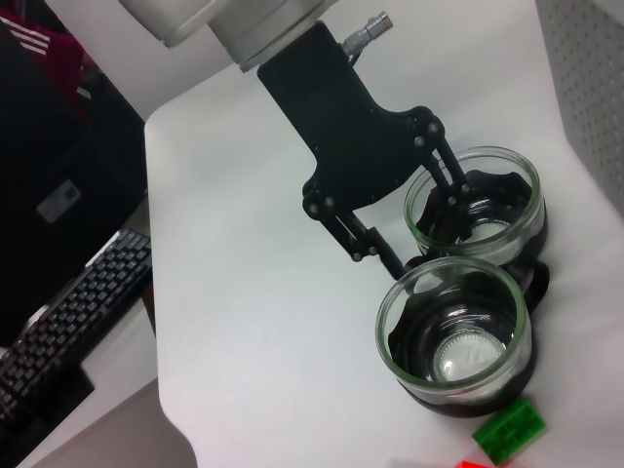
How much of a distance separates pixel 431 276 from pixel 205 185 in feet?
0.926

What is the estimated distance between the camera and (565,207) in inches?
14.08

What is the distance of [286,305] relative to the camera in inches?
16.03

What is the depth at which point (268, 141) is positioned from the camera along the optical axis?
538 millimetres

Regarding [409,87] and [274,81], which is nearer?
[274,81]

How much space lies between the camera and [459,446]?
11.78 inches

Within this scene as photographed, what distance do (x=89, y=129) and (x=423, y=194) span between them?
1.541 ft

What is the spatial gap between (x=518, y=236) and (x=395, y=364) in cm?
9.6

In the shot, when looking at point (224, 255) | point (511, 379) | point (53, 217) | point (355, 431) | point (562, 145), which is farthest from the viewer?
point (53, 217)

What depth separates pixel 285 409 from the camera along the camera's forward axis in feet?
1.172

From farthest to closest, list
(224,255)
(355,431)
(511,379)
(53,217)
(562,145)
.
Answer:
(53,217)
(224,255)
(562,145)
(355,431)
(511,379)

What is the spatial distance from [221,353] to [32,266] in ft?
1.336

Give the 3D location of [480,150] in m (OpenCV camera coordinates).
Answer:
(0.100, -0.054, 0.368)

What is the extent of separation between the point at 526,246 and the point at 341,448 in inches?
5.89

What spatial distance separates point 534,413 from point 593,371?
3.9 centimetres

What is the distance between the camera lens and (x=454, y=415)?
0.297m

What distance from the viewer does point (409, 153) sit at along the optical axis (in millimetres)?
299

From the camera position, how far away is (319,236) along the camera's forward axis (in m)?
0.434

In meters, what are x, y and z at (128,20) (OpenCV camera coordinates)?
(-0.208, -0.237, 0.652)

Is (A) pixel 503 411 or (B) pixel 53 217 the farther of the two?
(B) pixel 53 217

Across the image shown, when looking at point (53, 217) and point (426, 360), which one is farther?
point (53, 217)

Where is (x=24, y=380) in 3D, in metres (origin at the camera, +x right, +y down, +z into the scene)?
(-0.379, 0.186, 0.771)

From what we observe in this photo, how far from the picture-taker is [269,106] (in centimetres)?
57.5
